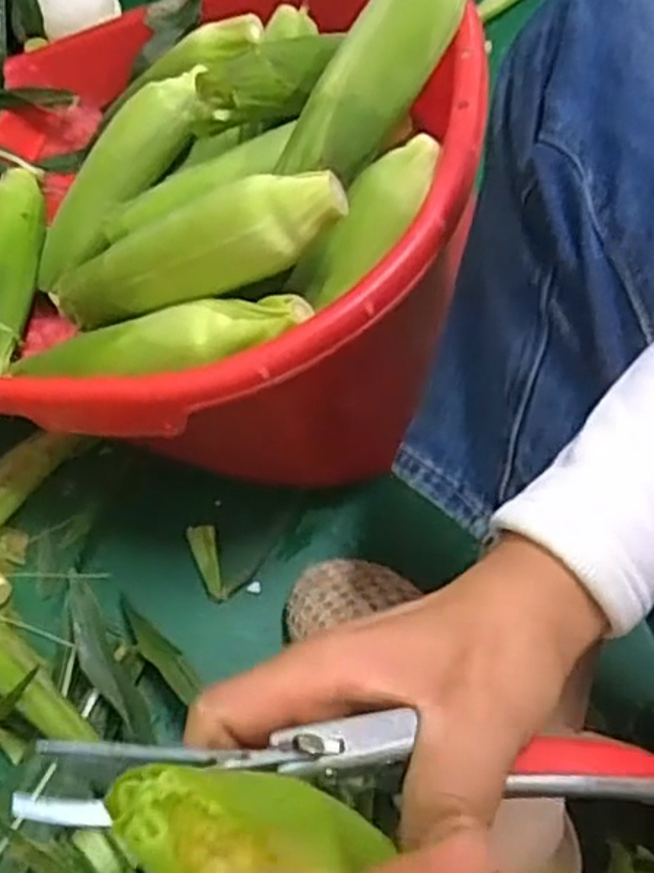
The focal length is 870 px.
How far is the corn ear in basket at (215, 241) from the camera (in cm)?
51.3
